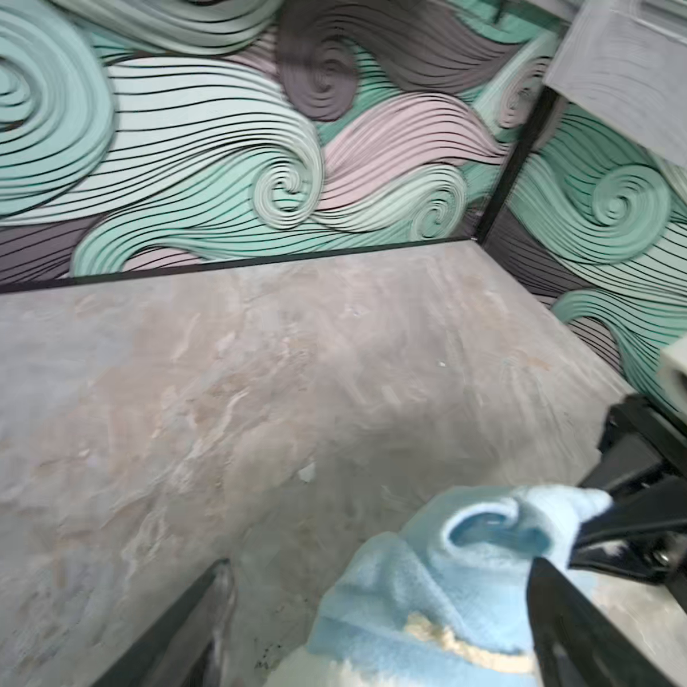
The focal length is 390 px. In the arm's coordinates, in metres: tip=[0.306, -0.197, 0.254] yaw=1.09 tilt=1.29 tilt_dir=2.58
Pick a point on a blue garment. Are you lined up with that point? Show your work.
Blue garment: at (449, 571)
Where the gripper would land, going straight down: (316, 664)
Offset right in the image ≈ 0.046 m
Offset up in the image ≈ 0.024 m
Image right, in the arm's axes = (cos(yaw), sin(yaw)) = (cos(1.09), sin(1.09)) = (0.462, 0.887)
Image up, in the arm's axes = (-sin(yaw), cos(yaw)) = (-0.887, 0.462)
Move = offset right * image right + offset up * image up = 0.046 * (0.462, 0.887) + 0.024 * (-0.887, 0.462) = (0.000, 0.052) m
New position = tip + move = (0.306, -0.197) + (0.000, 0.052) = (0.306, -0.145) m
Length of the move = sqrt(0.000^2 + 0.052^2) = 0.052 m
Lined up (within 0.02 m)? 0.052 >= 0.02, so no
